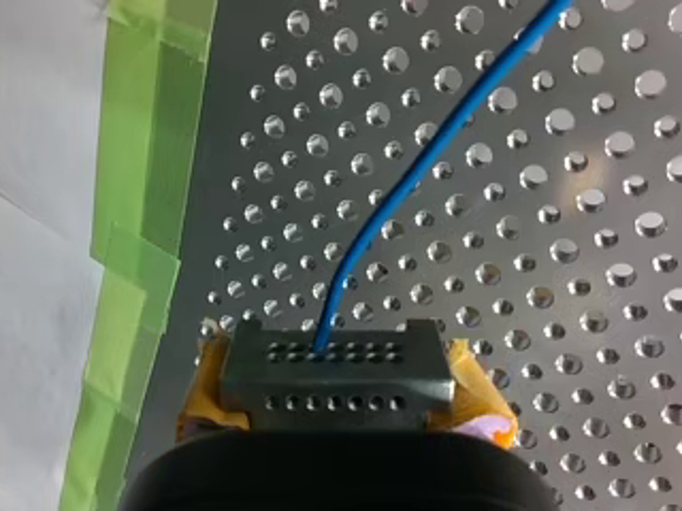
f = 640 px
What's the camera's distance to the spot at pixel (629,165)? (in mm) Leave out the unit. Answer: 211
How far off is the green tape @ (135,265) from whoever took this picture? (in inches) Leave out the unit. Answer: 12.4
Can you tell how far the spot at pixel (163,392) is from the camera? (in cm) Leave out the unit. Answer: 34.1
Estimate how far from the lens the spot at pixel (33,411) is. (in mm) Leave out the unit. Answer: 403
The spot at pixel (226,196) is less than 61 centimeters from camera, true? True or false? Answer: true
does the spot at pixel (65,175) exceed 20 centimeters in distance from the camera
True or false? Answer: true
